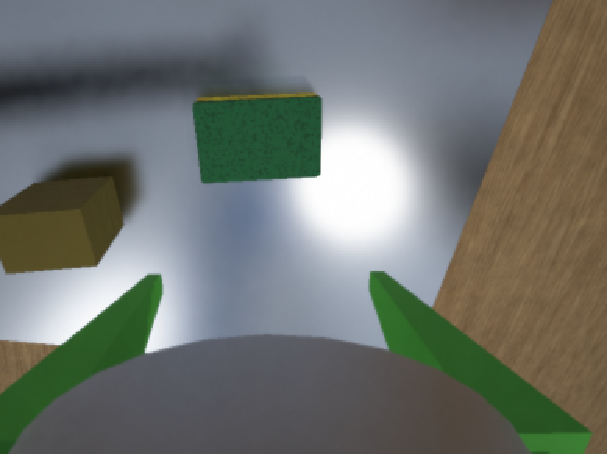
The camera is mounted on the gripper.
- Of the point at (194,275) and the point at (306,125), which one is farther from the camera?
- The point at (194,275)
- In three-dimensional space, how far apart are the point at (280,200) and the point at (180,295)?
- 0.158 m
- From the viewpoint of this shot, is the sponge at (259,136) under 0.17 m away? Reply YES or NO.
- NO
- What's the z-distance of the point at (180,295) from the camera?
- 0.441 m
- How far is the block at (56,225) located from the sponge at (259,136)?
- 0.181 m
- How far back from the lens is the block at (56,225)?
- 0.303 m
